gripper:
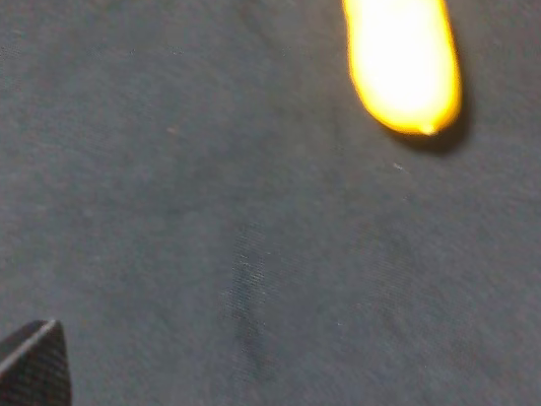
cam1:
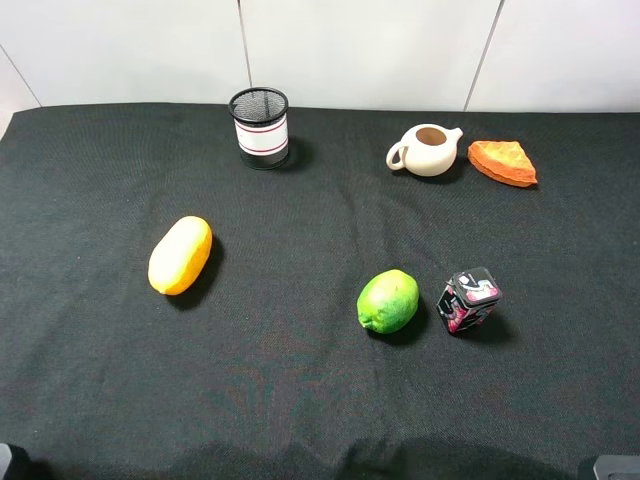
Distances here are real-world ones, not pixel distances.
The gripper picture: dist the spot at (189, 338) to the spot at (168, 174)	103 mm
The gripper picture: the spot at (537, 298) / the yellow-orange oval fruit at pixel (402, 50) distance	161 mm
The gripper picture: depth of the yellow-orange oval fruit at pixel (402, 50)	351 mm
